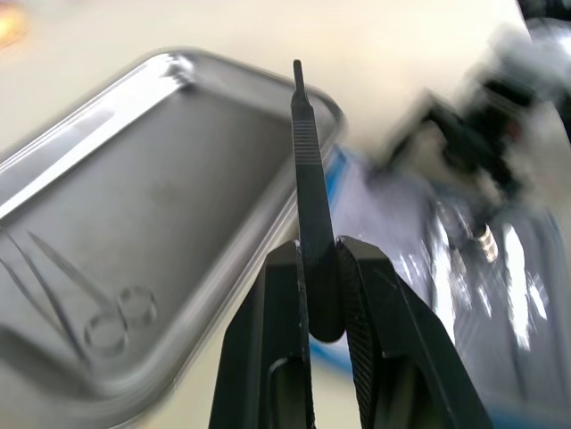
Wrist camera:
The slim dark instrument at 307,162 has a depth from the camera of 11.7 cm.
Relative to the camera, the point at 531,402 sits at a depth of 18.2 cm.
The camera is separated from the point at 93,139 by 30.2 cm.
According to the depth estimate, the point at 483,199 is 26.4 cm from the camera.
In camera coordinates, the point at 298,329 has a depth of 6.2 cm.
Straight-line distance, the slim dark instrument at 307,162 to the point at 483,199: 20.5 cm.
